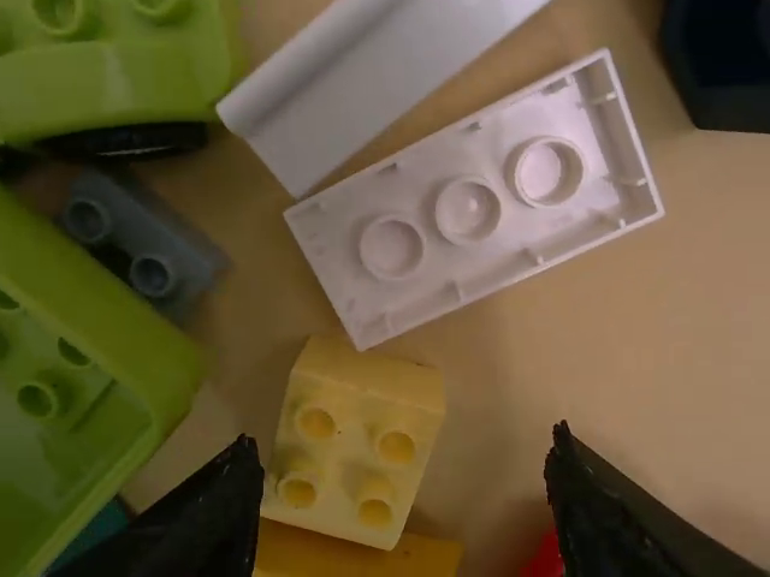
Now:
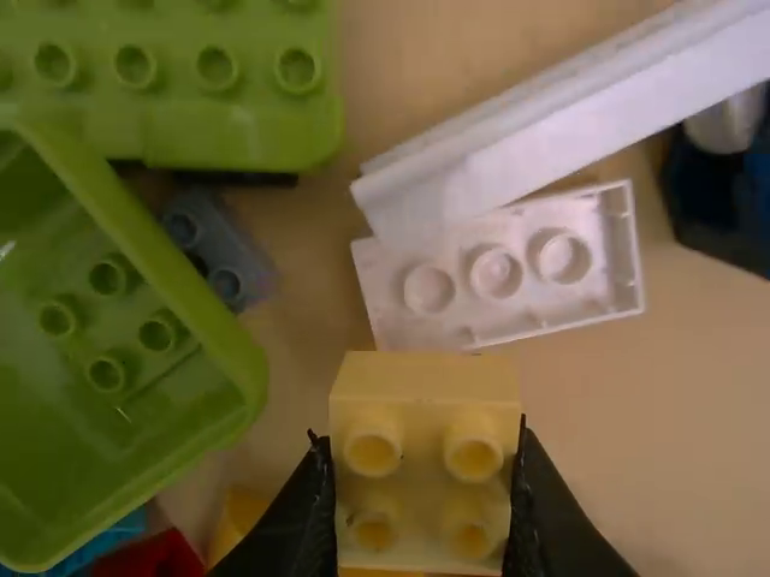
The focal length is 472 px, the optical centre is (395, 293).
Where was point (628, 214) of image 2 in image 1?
[616, 94]
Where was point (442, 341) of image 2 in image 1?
[421, 305]
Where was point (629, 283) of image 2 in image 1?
[639, 182]
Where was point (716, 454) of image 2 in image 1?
out of view
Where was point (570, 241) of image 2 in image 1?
[553, 147]
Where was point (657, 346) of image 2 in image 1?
[695, 262]
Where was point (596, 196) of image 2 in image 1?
[572, 82]
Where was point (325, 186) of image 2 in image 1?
hidden
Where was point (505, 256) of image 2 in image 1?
[475, 186]
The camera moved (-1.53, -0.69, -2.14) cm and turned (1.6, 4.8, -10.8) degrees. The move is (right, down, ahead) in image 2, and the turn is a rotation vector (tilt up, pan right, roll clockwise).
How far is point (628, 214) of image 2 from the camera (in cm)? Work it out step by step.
Same point in image 1: (616, 94)
Lens distortion: small
Without the rotation = (616, 94) rotated by (-1.6, -4.8, 10.8) degrees = (598, 155)
Disparity in y = 155 - 214 = -59 px
Pixels from centre = 155 - 293 = -138 px
Depth = (focal length * move down - pixels from centre * move ahead) / disparity = (472 * (-0.69) - (-138) * (-2.14)) / (-59) = (-325.68 - 295.32) / (-59) = -621 / (-59) = 10.5 cm
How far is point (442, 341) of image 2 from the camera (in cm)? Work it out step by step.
Same point in image 1: (421, 305)
Lens distortion: small
Without the rotation = (421, 305) rotated by (-1.6, -4.8, 10.8) degrees = (378, 319)
Disparity in x = 378 - 442 = -64 px
Pixels from centre = 378 - 395 = -17 px
Depth = (focal length * move right - pixels from centre * move ahead) / disparity = (472 * (-1.53) - (-17) * (-2.14)) / (-64) = (-722.16 - 36.38) / (-64) = -758.54 / (-64) = 11.9 cm
